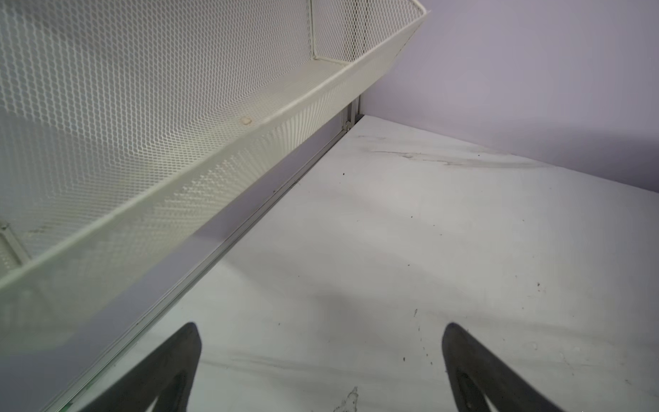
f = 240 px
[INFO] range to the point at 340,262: 27 cm.
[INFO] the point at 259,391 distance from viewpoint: 19 cm.
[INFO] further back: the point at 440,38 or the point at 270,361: The point at 440,38.
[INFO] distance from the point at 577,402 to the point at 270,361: 23 cm.
